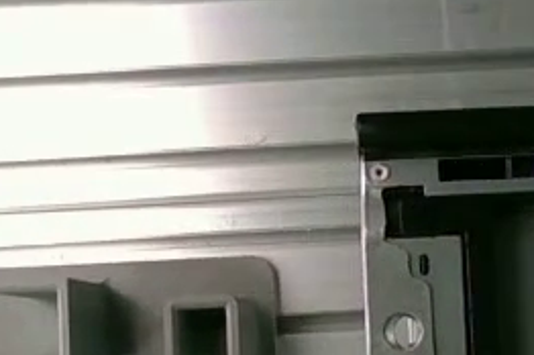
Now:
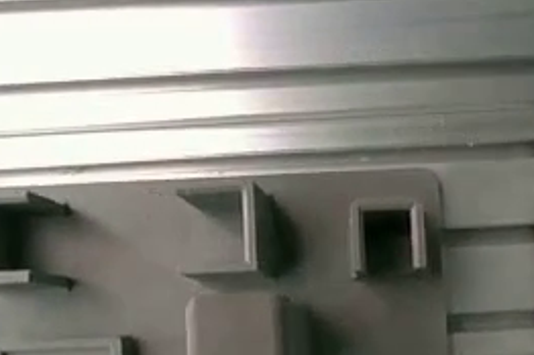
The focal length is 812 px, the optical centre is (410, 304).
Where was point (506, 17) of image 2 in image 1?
[345, 101]
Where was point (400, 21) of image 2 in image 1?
[238, 106]
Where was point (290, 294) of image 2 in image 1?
out of view
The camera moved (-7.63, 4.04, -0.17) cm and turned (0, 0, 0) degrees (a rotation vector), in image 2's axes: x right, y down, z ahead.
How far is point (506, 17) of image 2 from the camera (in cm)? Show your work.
Match in image 1: (345, 101)
Lens distortion: small
With the camera's turn undone = (345, 101) rotated by (0, 0, 0) degrees = (345, 101)
Parallax in x = 345 - 506 = -161 px
Pixels from centre = 345 - 410 = -65 px
Depth = (focal length * move right - pixels from centre * move ahead) / parallax = (812 * (-7.63) - (-65) * (-0.17)) / (-161) = (-6195.56 - 11.05) / (-161) = -6206.61 / (-161) = 38.6 cm
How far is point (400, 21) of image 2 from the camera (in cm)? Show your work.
Match in image 1: (238, 106)
Lens distortion: small
With the camera's turn undone = (238, 106) rotated by (0, 0, 0) degrees = (238, 106)
Parallax in x = 238 - 400 = -162 px
Pixels from centre = 238 - 410 = -172 px
Depth = (focal length * move right - pixels from centre * move ahead) / parallax = (812 * (-7.63) - (-172) * (-0.17)) / (-162) = (-6195.56 - 29.24) / (-162) = -6224.8 / (-162) = 38.4 cm
